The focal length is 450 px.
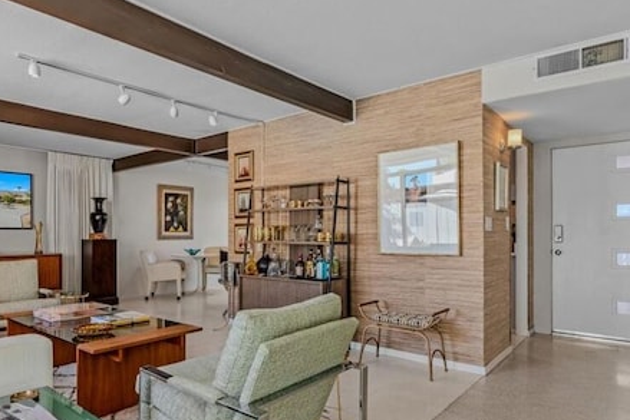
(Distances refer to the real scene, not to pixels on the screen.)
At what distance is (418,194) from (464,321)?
1.20m

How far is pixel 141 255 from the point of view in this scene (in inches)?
312

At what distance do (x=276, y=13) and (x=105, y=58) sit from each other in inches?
58.5

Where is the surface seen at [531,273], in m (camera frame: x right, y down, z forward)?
(2.47, 0.74, 5.50)

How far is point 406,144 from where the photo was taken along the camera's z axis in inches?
175

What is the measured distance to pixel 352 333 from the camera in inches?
85.6

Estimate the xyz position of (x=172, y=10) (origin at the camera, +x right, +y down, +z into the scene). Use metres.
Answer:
(-0.88, -1.23, 2.75)

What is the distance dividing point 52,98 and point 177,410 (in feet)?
12.5

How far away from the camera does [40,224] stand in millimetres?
6435

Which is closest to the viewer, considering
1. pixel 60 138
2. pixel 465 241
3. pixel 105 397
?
pixel 105 397

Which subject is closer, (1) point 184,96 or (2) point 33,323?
(2) point 33,323

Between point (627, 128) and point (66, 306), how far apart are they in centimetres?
569

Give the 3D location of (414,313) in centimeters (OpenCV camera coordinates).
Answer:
(90, 97, 428)

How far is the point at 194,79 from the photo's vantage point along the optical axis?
156 inches

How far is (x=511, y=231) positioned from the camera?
5131mm

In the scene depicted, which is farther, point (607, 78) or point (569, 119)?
point (569, 119)

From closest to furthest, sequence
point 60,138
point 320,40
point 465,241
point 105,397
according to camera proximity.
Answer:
point 105,397, point 320,40, point 465,241, point 60,138

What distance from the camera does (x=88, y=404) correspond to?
2650 millimetres

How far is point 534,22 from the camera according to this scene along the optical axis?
10.6ft

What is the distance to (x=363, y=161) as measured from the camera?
4734mm

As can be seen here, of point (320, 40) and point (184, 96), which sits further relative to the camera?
point (184, 96)

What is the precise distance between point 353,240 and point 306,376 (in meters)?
2.88

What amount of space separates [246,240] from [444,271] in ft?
7.47
